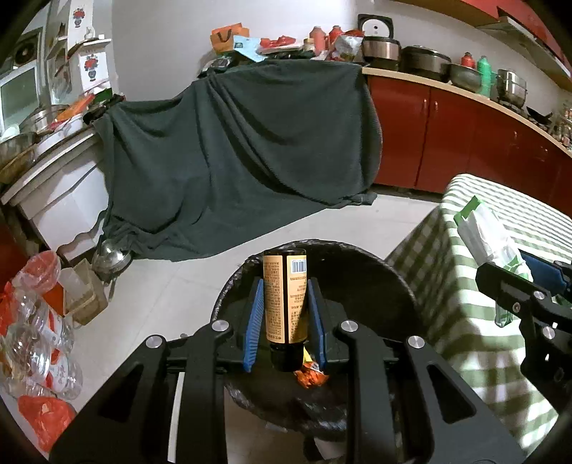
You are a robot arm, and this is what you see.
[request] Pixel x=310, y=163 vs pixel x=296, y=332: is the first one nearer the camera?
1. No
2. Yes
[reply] 1. No
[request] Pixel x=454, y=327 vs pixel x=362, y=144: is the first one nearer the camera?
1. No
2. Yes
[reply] 2. Yes
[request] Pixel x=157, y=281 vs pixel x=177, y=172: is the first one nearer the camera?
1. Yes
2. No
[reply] 1. Yes
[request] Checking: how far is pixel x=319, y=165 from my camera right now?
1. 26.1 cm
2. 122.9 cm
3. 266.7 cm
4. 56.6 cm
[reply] 2. 122.9 cm
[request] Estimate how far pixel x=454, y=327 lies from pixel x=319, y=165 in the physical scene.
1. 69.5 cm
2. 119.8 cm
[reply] 2. 119.8 cm
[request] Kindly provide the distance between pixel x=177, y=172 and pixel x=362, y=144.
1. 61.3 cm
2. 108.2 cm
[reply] 2. 108.2 cm
